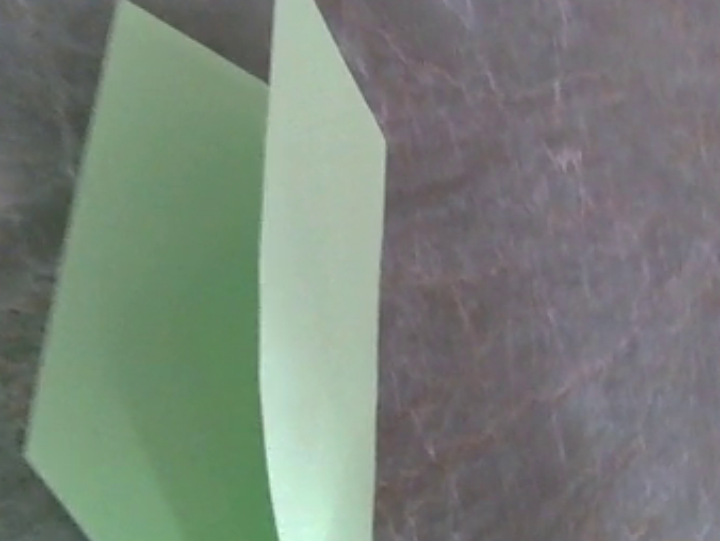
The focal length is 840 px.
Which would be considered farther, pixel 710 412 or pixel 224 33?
pixel 710 412

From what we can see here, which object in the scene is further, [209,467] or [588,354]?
[588,354]

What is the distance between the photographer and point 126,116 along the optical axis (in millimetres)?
186

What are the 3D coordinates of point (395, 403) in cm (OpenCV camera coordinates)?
(1.1, 4.0, 25.0)

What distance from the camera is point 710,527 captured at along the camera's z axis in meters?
0.457

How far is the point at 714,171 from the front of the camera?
516mm

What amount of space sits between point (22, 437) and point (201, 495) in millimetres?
45

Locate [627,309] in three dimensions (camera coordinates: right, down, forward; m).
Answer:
(0.126, 0.019, 0.390)

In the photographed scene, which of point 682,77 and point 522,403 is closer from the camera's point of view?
point 522,403

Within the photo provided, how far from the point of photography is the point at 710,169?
0.508 meters

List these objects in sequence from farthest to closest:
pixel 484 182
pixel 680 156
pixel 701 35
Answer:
1. pixel 701 35
2. pixel 680 156
3. pixel 484 182

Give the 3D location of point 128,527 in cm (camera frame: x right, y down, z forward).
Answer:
(-4.8, 5.4, 17.6)

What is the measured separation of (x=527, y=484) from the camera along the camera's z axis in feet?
1.005

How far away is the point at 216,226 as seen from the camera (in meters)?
0.202

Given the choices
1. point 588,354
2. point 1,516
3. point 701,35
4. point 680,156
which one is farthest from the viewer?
point 701,35

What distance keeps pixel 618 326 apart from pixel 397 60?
18.4cm

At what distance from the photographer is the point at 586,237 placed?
0.363 m

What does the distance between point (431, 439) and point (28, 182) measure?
0.487 ft

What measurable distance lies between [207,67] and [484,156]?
0.127 m

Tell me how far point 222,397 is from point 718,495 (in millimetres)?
379

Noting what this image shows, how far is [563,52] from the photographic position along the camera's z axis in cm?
36.0

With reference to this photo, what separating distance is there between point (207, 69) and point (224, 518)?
0.107m

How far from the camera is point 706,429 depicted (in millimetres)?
464
